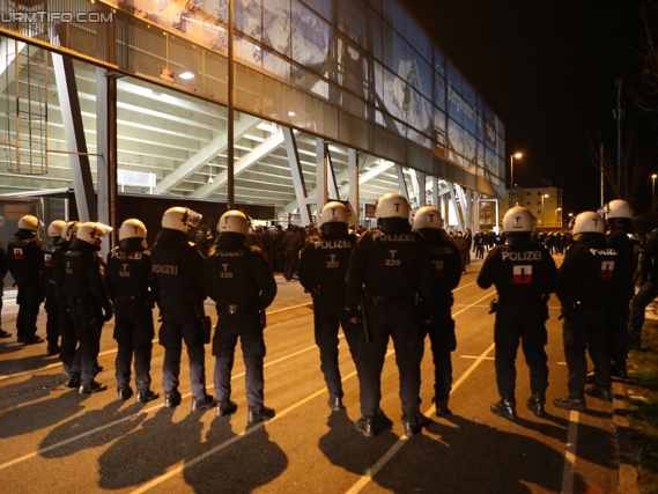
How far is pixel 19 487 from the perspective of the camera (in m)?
4.08

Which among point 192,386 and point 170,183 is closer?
point 192,386

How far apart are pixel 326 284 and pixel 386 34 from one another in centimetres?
2703

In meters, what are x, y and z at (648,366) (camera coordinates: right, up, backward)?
(4.12, -1.54, -7.30)

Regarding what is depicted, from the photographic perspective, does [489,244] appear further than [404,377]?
Yes

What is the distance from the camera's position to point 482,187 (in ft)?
172

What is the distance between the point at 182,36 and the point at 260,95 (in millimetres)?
3869

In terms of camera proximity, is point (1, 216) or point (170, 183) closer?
point (1, 216)

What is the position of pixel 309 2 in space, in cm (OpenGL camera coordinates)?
(-81, 1004, -2318)

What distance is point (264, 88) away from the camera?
2024 centimetres

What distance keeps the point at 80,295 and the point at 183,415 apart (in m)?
2.04

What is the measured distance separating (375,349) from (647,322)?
805 centimetres

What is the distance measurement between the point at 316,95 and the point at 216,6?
6.13 meters

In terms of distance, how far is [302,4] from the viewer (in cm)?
2271

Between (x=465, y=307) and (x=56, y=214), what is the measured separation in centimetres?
1110

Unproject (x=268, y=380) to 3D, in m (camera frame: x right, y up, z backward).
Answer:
(-0.75, -1.66, -7.02)

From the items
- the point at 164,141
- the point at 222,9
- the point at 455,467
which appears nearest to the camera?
the point at 455,467

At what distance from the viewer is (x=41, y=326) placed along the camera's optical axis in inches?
414

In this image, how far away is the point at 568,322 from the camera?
600 cm

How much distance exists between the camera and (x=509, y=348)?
18.2ft

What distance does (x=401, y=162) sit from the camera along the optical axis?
31.7 m

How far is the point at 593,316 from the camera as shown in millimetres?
5909

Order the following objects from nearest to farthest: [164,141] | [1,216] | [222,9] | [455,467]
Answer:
[455,467], [1,216], [222,9], [164,141]
